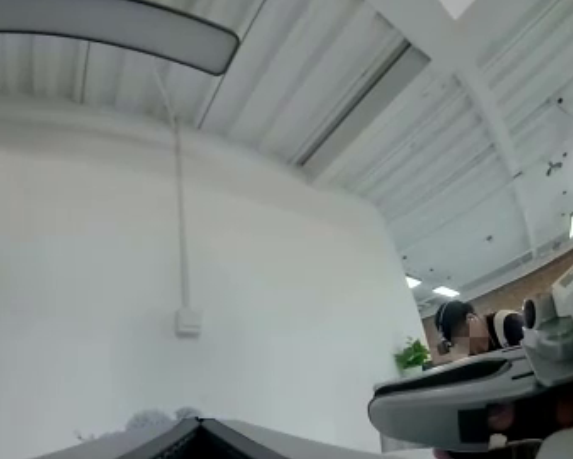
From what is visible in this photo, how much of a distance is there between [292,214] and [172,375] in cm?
119.2

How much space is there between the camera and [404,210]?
300.2cm

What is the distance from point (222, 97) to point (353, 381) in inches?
67.66

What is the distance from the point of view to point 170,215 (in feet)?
3.417

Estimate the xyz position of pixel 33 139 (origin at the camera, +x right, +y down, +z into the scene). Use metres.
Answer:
(-1.102, -0.505, 0.815)

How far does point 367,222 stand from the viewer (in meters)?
2.352

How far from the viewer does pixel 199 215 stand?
114.7 cm

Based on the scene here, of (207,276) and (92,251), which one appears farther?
(207,276)

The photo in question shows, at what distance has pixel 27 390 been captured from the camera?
356 millimetres

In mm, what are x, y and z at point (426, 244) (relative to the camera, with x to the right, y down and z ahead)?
(2090, 160, 3897)

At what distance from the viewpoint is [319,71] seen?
1.519 m

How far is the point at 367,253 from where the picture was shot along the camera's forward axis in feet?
6.592

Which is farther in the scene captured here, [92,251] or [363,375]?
[363,375]

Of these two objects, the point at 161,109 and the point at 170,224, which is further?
the point at 161,109

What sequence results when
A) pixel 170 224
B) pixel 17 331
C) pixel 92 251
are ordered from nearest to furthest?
pixel 17 331 → pixel 92 251 → pixel 170 224

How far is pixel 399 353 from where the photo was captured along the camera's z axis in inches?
62.69

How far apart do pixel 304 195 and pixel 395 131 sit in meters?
0.906

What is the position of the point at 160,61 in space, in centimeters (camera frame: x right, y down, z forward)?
(-59.2, -93.7, 119.3)

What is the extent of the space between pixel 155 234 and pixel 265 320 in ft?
1.924

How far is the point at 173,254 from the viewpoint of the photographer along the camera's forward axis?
937 millimetres

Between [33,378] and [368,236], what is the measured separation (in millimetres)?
2289

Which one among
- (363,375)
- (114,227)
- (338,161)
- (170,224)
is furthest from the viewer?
(338,161)

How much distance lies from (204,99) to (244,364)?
4.805 feet
